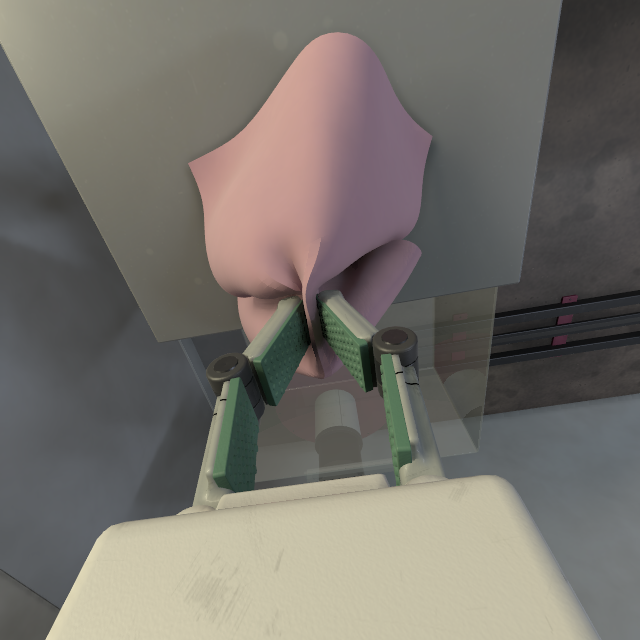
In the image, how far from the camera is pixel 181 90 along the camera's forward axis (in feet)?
0.794

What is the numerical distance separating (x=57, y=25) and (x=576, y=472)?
6.254ft

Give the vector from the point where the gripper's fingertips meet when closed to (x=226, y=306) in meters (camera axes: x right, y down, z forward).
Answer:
(-0.094, -0.016, 0.178)

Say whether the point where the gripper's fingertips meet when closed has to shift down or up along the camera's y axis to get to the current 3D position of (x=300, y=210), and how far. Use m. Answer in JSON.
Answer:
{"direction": "up", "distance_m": 0.052}

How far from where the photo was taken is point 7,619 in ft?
1.854

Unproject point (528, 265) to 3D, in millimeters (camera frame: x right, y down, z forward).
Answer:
(816, -213, 1269)

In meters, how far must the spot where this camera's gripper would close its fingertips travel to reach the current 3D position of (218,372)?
0.057

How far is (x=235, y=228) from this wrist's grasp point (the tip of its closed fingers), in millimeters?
67

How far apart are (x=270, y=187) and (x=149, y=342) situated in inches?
43.03

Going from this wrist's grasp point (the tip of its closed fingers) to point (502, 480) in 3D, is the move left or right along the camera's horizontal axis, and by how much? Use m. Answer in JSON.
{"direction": "right", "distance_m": 0.034}

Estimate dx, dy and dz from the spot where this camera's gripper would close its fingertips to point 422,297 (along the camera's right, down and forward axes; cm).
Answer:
(10.9, -2.5, 17.8)

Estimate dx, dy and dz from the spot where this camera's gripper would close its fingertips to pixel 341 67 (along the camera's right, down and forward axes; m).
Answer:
(0.015, -0.144, 0.024)

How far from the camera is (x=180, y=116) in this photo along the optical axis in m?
0.250

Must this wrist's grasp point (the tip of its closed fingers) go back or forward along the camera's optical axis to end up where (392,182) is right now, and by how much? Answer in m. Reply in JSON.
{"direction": "forward", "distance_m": 0.046}

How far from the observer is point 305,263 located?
0.474ft

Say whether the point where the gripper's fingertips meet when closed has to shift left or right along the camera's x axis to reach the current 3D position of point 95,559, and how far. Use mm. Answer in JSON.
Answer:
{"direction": "left", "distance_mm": 36}

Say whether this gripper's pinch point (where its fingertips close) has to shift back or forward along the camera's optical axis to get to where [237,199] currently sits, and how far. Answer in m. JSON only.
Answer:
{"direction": "forward", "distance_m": 0.029}

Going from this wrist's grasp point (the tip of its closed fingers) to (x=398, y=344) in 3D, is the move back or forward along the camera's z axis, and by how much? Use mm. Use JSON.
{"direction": "back", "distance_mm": 47}

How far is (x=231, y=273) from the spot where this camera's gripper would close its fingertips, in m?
0.056
